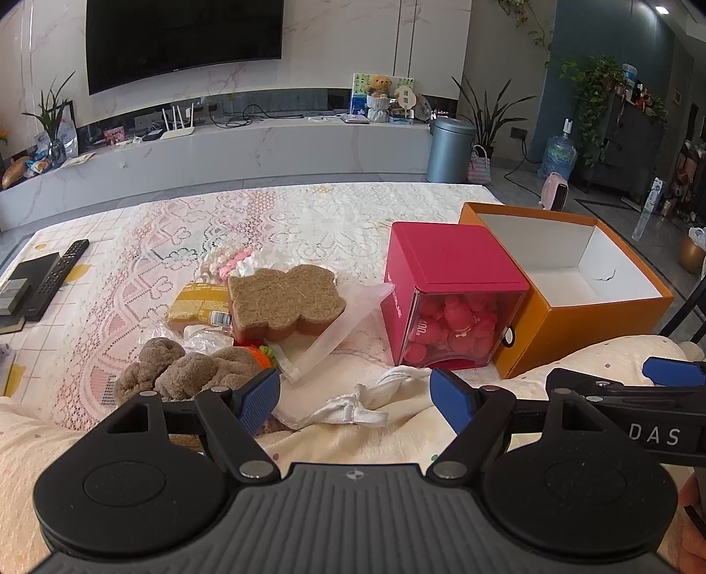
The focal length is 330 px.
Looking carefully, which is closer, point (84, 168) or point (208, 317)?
point (208, 317)

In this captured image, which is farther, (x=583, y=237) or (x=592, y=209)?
(x=592, y=209)

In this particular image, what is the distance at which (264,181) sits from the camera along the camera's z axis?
1.680 m

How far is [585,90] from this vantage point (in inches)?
68.02

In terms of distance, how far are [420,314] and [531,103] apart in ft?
8.302

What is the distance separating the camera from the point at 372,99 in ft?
5.485

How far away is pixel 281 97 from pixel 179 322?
5.940ft

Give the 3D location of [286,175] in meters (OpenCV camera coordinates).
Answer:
(-0.378, -0.675, 1.732)

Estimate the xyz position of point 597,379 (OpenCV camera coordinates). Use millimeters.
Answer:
(111, 38, 118)

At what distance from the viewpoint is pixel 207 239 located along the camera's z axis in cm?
50.8

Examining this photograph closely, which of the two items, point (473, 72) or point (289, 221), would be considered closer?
point (289, 221)

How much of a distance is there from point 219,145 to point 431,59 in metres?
1.377

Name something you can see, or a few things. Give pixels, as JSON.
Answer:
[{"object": "lace bedspread", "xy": [308, 212]}]

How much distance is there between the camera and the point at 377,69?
163.5 cm

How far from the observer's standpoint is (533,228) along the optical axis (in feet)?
1.473

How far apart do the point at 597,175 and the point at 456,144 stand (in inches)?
62.03

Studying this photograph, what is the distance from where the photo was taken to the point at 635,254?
0.378 meters

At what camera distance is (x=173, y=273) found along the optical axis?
44.1cm
